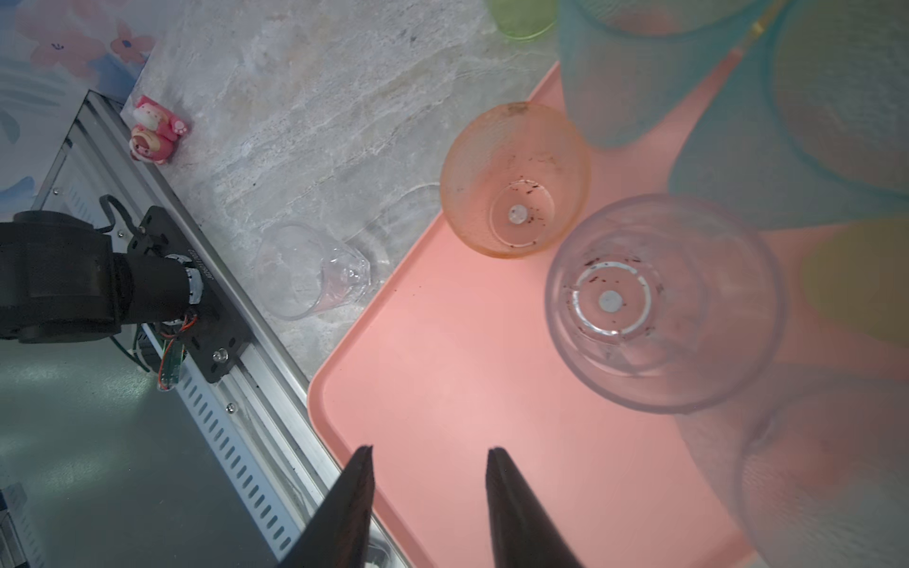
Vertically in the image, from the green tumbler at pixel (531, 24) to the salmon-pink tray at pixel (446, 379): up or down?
down
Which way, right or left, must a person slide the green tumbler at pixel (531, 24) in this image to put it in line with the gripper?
left
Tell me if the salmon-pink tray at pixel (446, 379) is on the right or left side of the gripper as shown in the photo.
right
